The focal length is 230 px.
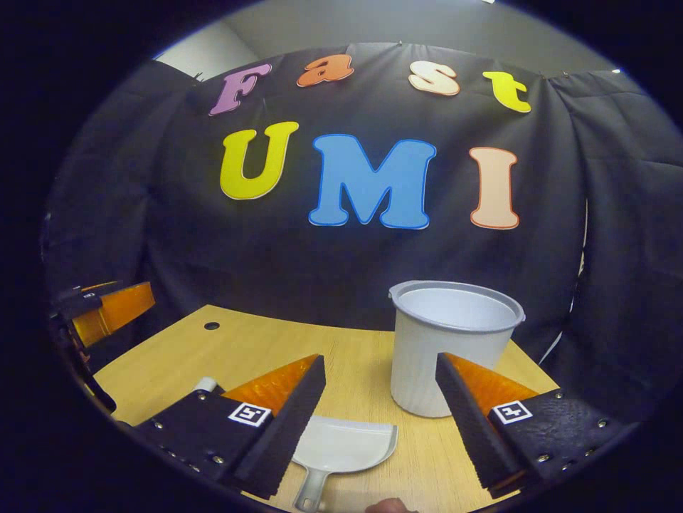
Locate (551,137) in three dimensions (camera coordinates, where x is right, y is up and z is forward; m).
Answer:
(0.737, 0.522, 0.449)

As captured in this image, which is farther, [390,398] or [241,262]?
[241,262]

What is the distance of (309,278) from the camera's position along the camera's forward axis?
2.326ft

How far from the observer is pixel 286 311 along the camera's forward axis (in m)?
0.748

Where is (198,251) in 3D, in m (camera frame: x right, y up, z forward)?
(-0.573, 0.024, 0.780)

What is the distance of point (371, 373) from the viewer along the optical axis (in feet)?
1.637

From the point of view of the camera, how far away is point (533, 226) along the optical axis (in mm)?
538

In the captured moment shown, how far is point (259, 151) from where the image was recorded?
2.207 feet

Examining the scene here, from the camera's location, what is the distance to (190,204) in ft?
2.478

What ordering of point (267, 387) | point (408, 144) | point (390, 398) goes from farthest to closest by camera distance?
point (408, 144) > point (390, 398) > point (267, 387)

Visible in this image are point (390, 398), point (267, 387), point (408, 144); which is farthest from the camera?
point (408, 144)

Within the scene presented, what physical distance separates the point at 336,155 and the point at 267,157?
0.239 m

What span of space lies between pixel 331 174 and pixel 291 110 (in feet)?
1.120

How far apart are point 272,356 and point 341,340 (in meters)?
0.220

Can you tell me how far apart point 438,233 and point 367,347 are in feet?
1.430

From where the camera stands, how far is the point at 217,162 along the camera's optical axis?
70.7cm

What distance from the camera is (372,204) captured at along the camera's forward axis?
0.638 m

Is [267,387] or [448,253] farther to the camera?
[448,253]

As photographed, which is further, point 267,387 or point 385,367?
point 385,367

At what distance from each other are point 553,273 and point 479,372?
0.792 meters

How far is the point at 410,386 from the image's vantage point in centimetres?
32.8

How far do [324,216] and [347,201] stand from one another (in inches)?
3.35

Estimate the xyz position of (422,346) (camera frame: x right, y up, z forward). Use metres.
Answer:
(0.116, -0.153, 0.300)
